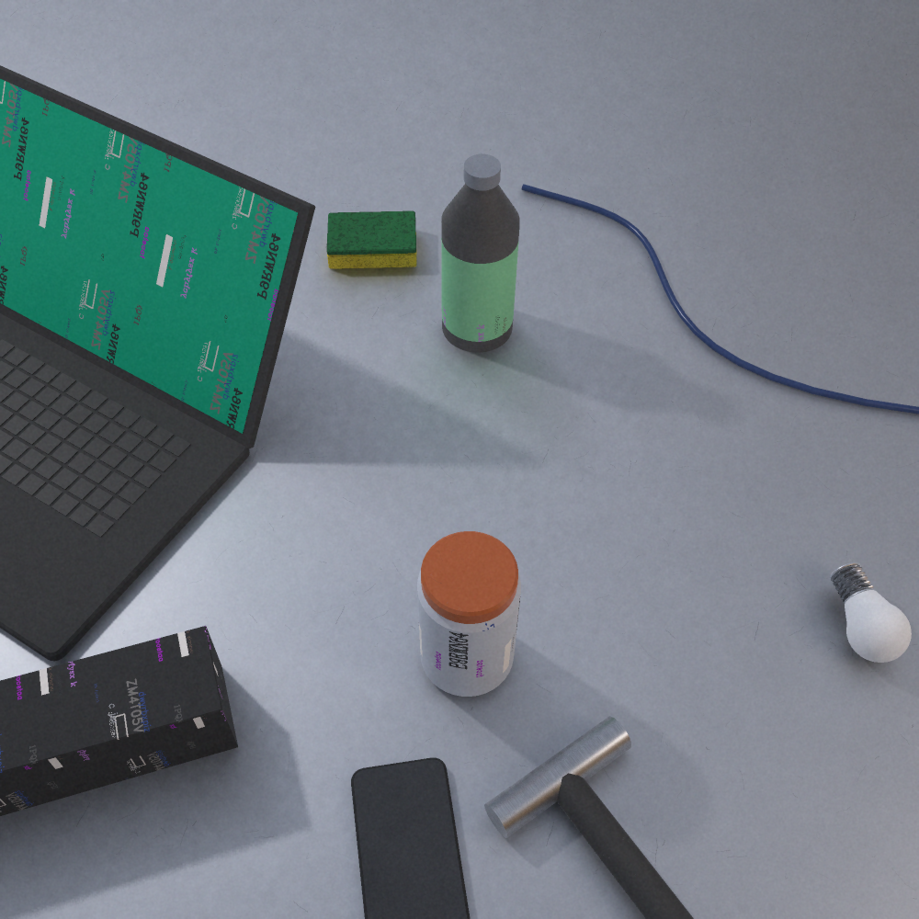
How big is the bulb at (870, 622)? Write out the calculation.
Physical span ~ 7.8 cm
Edges: (830, 576), (900, 656)
Apparent span = sqrt((900 - 830)**2 + (656 - 576)**2) = 106 px
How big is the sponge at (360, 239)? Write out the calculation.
Physical span ~ 8.6 cm
Edges: (327, 240), (415, 238)
Apparent span = sqrt((415 - 327)**2 + (240 - 238)**2) = 88 px
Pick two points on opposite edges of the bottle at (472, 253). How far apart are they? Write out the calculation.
Physical span ~ 6.5 cm
Edges: (441, 253), (517, 253)
Apparent span = 517 - 441 = 76 px
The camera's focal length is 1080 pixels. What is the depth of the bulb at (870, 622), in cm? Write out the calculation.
Distance from the camera = focal length * physical span / apparent span = 1080 * 7.8 / 106 = 79.5 cm
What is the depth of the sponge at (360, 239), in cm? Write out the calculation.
Distance from the camera = focal length * physical span / apparent span = 1080 * 8.6 / 88 = 105.5 cm
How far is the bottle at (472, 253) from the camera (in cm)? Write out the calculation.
Distance from the camera = focal length * physical span / apparent span = 1080 * 6.5 / 76 = 92.4 cm
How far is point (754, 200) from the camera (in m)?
1.13
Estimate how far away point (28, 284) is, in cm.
98.4
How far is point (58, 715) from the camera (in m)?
0.72
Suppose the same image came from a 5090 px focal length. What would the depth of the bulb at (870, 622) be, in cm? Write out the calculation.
Distance from the camera = focal length * physical span / apparent span = 5090 * 7.8 / 106 = 374.5 cm
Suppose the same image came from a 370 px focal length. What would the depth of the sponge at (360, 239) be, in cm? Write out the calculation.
Distance from the camera = focal length * physical span / apparent span = 370 * 8.6 / 88 = 36.2 cm
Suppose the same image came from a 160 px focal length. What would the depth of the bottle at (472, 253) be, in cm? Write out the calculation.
Distance from the camera = focal length * physical span / apparent span = 160 * 6.5 / 76 = 13.7 cm
